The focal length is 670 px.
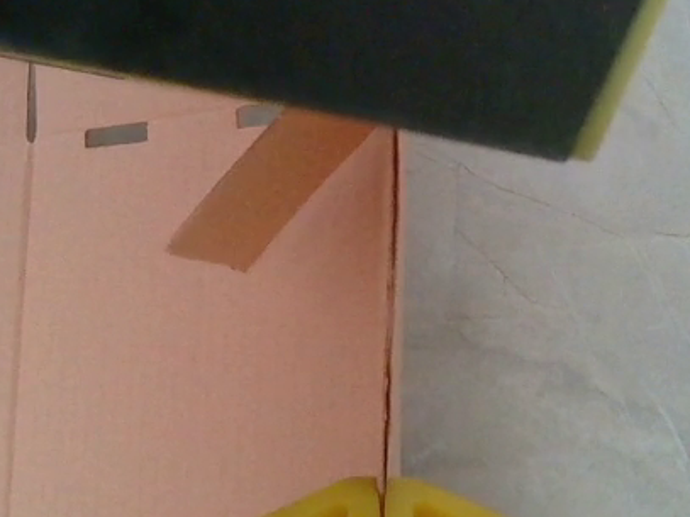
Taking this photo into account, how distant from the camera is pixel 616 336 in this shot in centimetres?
16.1

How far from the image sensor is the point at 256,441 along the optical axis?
163 mm

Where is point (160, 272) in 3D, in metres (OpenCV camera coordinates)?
(-0.049, 0.004, 0.179)

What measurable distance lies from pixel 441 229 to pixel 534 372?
0.141 feet

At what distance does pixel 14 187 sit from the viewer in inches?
7.53

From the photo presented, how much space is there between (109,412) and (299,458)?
5.2 centimetres

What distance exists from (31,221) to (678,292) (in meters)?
0.173

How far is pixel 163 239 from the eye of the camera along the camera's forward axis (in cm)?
18.1

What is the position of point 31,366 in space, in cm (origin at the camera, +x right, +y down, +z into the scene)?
(-8.4, 2.9, 18.0)

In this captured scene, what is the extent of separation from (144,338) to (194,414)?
0.025m

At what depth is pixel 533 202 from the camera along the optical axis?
0.171m

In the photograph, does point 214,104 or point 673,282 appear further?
point 214,104

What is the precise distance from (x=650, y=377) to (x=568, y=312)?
0.024m

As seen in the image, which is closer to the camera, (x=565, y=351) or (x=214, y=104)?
(x=565, y=351)

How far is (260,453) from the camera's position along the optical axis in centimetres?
16.2

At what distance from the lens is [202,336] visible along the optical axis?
0.567 ft

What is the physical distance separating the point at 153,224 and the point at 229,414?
5.6 centimetres

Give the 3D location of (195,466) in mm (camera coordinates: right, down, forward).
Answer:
(-37, 51, 165)

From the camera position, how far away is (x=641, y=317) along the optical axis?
161 mm

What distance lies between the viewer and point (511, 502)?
0.509 feet

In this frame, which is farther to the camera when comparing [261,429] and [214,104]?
[214,104]
